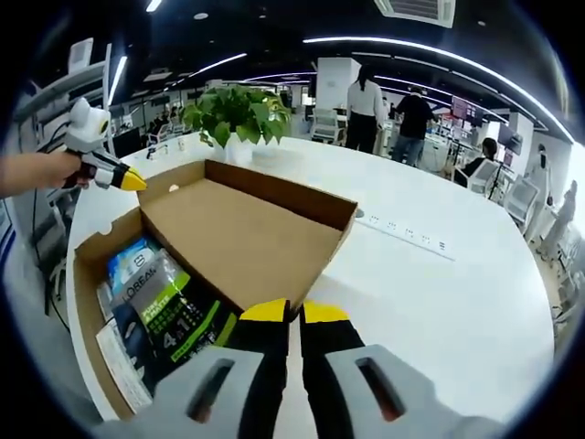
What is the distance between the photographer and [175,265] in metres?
0.184

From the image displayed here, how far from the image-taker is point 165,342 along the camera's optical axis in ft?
0.371

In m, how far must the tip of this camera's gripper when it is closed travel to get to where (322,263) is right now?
0.055

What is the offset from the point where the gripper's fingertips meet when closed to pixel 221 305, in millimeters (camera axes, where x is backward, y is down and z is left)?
(-12, 18, 70)

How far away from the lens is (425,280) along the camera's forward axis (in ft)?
0.813

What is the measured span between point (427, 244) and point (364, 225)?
0.144m

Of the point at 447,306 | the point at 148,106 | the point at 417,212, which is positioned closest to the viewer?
the point at 447,306

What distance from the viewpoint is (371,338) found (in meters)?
0.181

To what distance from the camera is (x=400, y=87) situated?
4.281 meters

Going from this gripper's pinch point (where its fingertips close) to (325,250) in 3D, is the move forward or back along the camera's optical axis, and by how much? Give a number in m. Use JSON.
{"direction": "forward", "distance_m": 0.068}

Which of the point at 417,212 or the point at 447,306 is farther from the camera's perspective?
the point at 417,212

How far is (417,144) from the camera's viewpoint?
2.084 m

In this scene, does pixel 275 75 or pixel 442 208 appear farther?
pixel 275 75

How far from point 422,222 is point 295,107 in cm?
582.0

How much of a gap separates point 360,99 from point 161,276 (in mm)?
2462

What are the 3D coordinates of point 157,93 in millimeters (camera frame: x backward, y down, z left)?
(-4026, -3895, 4292)

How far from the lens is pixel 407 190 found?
531 mm

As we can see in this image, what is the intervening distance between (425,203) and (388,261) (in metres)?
0.311

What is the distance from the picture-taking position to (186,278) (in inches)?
6.62

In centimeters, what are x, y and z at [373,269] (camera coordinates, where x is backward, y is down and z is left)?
(-27.6, 8.3, -12.6)

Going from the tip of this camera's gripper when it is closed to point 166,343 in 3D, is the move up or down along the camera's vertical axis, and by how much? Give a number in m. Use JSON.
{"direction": "down", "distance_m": 0.054}

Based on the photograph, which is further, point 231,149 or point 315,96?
point 315,96

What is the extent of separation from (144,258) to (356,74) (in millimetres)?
6119

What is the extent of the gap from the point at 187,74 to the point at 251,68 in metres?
2.146

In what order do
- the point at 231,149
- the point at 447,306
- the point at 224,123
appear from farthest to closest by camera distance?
the point at 231,149, the point at 224,123, the point at 447,306

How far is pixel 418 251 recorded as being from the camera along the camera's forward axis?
11.97 inches

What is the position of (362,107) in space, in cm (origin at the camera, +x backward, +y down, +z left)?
(-193.8, -130.7, -83.0)
